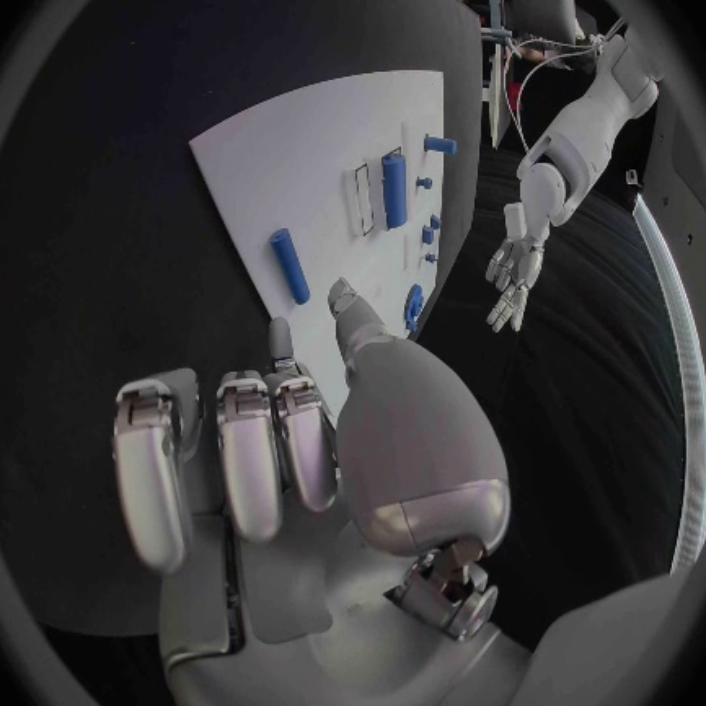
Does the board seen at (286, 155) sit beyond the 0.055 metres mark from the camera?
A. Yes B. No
A
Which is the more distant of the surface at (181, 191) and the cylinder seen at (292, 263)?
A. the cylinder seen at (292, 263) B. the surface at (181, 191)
A
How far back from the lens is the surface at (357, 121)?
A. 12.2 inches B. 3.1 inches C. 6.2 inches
C
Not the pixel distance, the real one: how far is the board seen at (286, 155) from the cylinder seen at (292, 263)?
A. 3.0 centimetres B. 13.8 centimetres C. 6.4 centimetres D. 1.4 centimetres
C
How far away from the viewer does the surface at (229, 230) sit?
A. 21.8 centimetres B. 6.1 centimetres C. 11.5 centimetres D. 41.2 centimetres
C
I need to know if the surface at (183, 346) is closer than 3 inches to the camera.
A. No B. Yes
A
